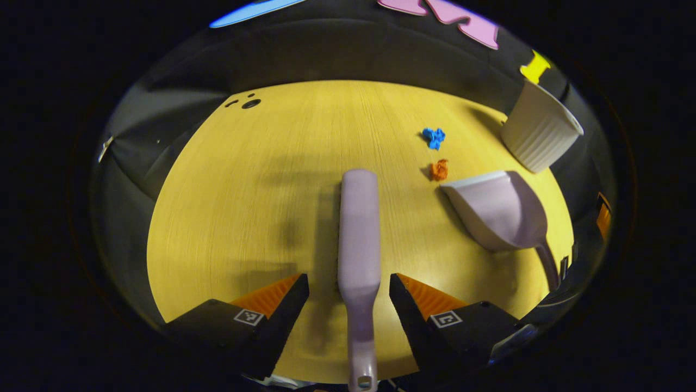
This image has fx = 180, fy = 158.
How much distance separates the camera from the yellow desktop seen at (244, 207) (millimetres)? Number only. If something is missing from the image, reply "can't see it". 202
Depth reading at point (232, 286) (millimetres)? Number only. 148
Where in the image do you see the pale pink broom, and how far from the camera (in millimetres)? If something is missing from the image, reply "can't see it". (359, 234), 144 mm
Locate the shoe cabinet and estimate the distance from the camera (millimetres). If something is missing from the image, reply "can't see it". can't see it
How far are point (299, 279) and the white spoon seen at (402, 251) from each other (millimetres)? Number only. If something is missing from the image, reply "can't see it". can't see it
